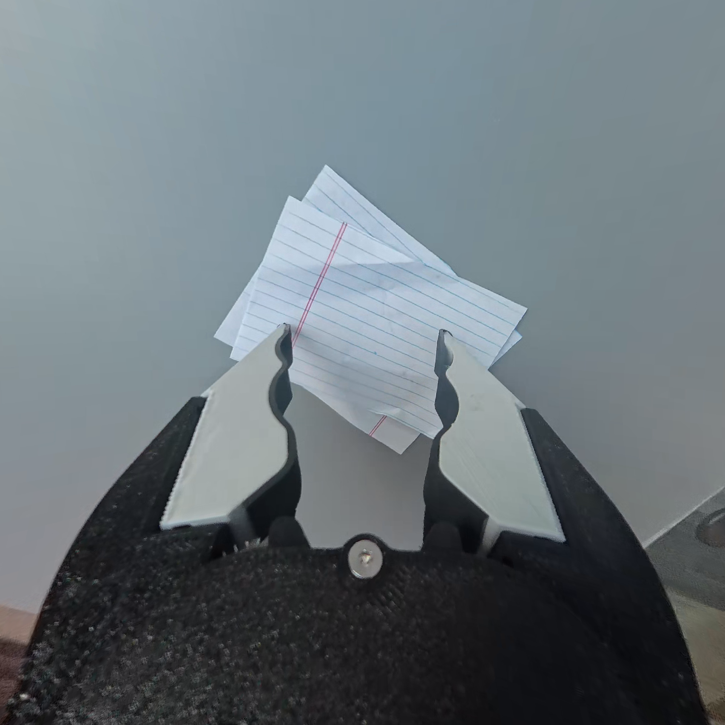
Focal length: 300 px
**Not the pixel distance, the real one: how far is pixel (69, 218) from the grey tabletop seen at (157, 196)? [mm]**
Looks like 41 mm.

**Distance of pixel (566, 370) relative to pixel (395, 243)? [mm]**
roughly 122 mm

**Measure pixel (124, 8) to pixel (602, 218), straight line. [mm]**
Around 206 mm, point to point.

